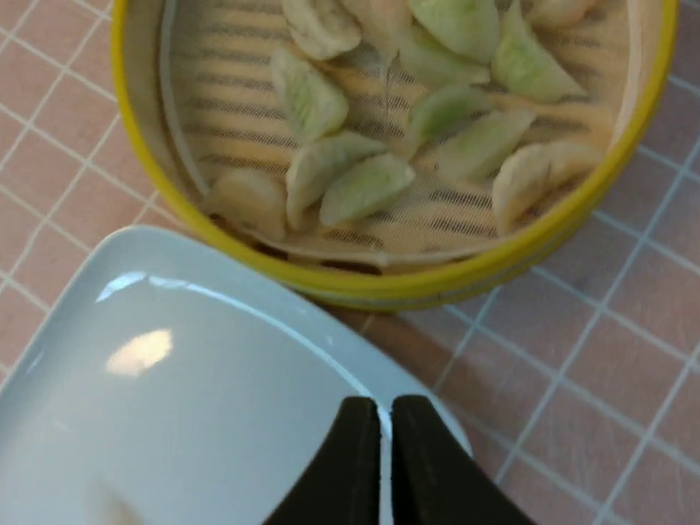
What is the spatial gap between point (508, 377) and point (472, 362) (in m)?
0.02

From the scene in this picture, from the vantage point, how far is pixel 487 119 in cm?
31.3

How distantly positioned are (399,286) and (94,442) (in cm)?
19.3

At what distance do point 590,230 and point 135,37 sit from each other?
24.8 cm

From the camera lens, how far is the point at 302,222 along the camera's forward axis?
32.0cm

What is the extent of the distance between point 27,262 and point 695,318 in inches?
14.15

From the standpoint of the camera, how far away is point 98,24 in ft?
1.34

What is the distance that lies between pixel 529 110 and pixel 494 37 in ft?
0.13

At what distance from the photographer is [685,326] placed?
0.32 metres

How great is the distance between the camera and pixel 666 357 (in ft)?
1.05

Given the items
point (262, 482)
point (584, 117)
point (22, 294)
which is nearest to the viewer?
point (584, 117)

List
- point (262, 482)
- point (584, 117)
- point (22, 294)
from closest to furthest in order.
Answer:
point (584, 117), point (262, 482), point (22, 294)

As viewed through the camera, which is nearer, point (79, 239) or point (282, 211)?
point (282, 211)

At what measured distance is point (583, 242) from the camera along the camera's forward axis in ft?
1.10

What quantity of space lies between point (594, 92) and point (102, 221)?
0.885 feet

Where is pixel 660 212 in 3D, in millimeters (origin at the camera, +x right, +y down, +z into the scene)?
(157, -25, 333)

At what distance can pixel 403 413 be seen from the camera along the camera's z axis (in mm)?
106

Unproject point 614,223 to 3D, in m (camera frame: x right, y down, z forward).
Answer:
(0.134, -0.020, 0.335)

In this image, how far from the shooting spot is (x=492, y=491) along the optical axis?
82 mm

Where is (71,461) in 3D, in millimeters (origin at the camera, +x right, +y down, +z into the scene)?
(-147, 105, 351)

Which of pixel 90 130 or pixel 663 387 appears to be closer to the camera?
pixel 663 387

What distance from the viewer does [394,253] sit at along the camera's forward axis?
12.38 inches

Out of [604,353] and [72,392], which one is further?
[72,392]
